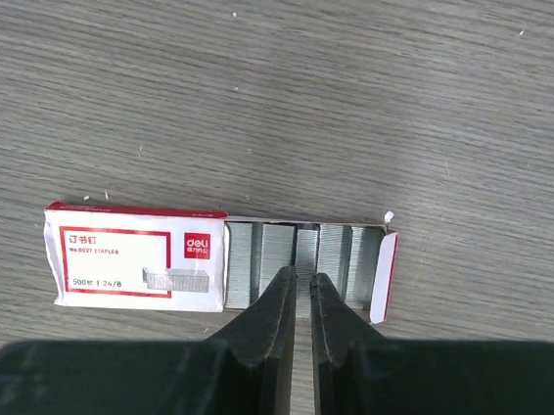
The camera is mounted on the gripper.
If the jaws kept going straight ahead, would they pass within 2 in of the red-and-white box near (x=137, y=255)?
no
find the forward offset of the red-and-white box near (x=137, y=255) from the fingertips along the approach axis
The red-and-white box near (x=137, y=255) is 0.2 in ahead.
